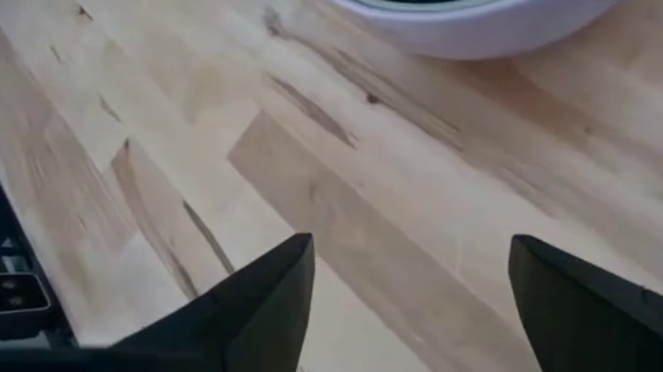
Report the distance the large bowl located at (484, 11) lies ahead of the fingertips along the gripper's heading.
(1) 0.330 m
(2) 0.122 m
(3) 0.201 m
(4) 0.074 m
(4)
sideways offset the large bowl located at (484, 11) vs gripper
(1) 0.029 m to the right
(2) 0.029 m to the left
(1)
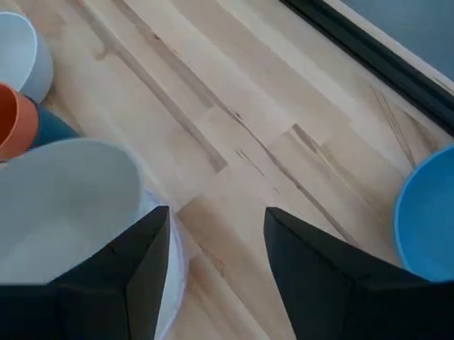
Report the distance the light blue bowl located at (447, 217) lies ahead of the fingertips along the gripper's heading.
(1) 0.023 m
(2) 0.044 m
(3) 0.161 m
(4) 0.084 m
(3)
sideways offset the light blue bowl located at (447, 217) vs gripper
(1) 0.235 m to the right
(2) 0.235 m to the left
(1)
